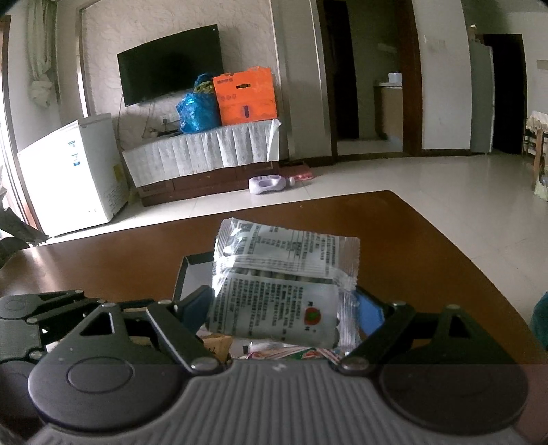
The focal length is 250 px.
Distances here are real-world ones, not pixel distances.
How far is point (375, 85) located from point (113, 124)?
3.468 meters

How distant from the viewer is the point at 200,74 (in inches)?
72.95

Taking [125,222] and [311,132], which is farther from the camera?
[311,132]

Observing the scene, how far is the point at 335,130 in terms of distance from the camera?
91.37 inches

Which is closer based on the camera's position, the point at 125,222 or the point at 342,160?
the point at 125,222

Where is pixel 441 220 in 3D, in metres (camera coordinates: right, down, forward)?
(1.021, -0.037, 1.374)

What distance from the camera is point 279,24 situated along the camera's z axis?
1.734 meters

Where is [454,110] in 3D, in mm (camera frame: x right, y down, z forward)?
(2100, -1384, 2287)

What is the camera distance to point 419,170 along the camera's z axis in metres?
2.164

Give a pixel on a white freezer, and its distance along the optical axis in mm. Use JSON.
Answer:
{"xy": [72, 171], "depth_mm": 1530}

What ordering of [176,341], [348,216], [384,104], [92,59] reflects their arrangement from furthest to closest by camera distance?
[384,104]
[92,59]
[348,216]
[176,341]

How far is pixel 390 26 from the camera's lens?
8.895 feet

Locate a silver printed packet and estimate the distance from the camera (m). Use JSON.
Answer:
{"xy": [284, 274], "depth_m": 0.134}

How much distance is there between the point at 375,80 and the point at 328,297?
4.061 metres

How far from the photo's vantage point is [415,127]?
2.424 metres

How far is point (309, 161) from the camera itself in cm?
239.0

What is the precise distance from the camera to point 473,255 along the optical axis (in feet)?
3.471

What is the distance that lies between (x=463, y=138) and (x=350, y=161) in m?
1.679
